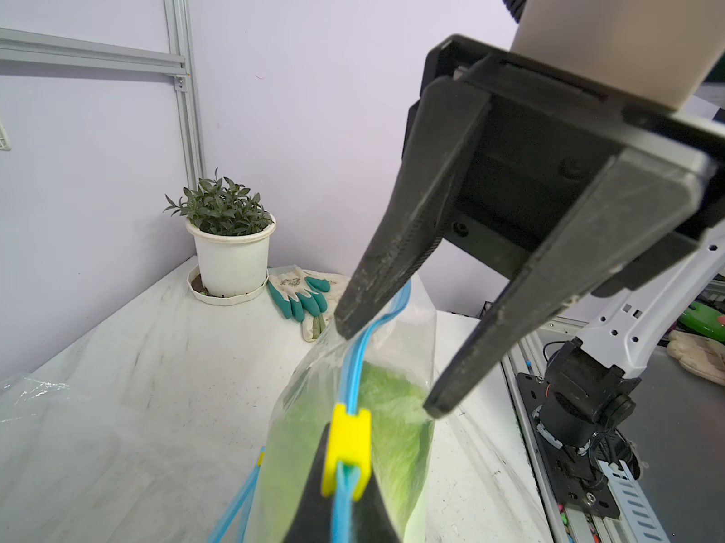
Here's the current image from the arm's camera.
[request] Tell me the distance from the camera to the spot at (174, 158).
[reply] 63.9 centimeters.
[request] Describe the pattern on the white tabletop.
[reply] Grey marble-like veining
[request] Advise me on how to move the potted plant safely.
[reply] Keep the pot upright and support it from below so the soil doesn't spill.
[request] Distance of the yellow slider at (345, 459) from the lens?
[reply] 7.6 centimeters.
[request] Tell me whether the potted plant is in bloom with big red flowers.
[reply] No, only green leaves show.
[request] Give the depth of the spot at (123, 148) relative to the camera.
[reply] 51.6 centimeters.
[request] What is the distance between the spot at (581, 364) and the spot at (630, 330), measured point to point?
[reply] 6.6 centimeters.
